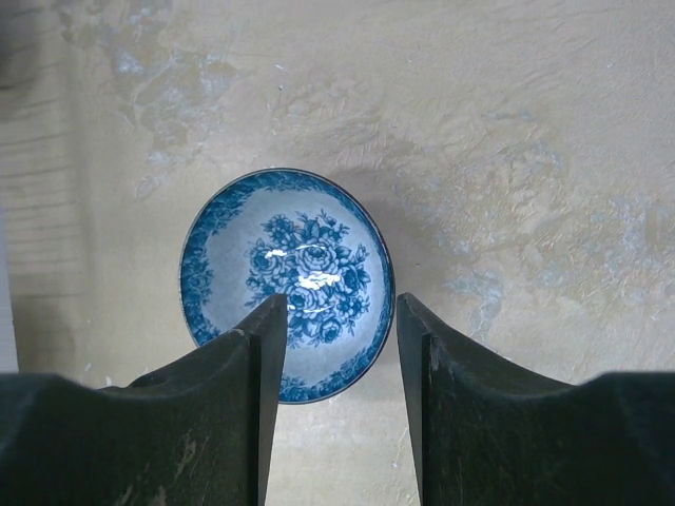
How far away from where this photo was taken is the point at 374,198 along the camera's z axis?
24.7 cm

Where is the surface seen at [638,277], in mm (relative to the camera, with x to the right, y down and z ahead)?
(150, 10, 209)

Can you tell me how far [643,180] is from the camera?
0.206 meters

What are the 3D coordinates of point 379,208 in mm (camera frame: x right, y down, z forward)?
(21, -30, 247)

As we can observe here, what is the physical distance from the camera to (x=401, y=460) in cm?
25.1

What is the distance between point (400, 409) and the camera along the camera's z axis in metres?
0.250

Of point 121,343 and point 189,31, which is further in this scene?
point 121,343

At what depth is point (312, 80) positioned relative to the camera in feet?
0.834

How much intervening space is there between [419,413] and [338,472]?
0.188m

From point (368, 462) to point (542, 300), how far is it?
14.3cm

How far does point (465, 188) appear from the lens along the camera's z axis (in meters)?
0.231

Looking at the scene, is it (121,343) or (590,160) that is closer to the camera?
(590,160)

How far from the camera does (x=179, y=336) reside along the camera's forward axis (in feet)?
0.963

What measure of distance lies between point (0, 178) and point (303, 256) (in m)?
0.280

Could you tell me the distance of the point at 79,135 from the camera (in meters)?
0.311

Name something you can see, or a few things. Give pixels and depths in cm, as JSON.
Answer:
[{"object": "blue bowl", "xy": [285, 264], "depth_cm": 25.4}]

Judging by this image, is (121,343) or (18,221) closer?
(121,343)
